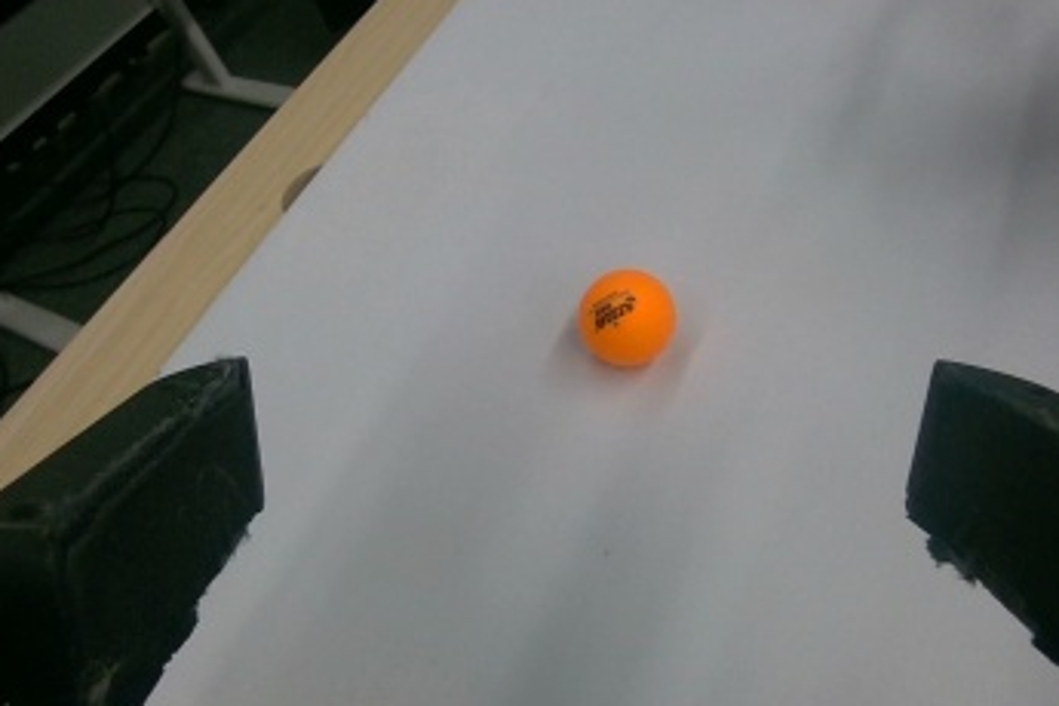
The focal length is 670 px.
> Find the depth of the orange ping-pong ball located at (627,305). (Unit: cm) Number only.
26.4
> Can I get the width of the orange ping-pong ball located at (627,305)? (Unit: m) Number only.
0.038
